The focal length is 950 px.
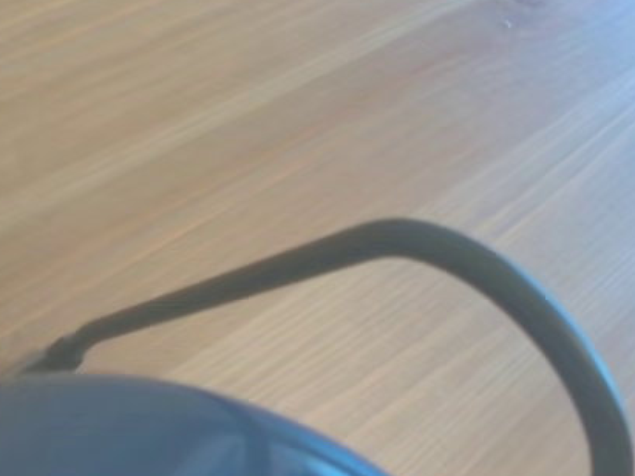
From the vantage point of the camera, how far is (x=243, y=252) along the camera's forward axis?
9.39 inches

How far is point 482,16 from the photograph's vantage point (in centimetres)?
30.7

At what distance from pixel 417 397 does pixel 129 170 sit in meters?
0.094

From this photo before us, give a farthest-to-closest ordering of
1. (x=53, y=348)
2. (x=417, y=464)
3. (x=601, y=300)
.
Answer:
1. (x=601, y=300)
2. (x=417, y=464)
3. (x=53, y=348)

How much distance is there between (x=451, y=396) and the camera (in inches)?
10.03

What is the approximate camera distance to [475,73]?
29.7 cm

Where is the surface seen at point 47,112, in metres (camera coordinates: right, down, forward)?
(-0.063, -0.029, 0.226)

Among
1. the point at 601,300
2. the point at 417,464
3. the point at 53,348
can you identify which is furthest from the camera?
the point at 601,300

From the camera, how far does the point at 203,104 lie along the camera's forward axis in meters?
0.247

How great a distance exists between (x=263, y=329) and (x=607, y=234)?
0.128 meters

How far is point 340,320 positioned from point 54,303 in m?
0.073

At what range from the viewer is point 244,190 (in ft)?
0.802

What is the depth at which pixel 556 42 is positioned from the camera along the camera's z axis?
32.0 cm

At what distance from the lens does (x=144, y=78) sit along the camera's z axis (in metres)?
0.242

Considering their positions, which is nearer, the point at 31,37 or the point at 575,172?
the point at 31,37

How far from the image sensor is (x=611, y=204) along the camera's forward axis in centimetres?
30.8

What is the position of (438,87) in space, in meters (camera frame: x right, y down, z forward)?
(0.036, -0.045, 0.288)

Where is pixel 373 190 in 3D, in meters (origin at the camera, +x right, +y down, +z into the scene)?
(0.015, -0.013, 0.264)

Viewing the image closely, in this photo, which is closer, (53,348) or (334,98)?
(53,348)

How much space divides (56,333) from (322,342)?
0.218ft

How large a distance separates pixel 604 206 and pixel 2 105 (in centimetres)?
18.6

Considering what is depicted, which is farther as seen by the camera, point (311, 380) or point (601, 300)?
point (601, 300)

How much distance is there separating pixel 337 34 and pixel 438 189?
5.3 centimetres
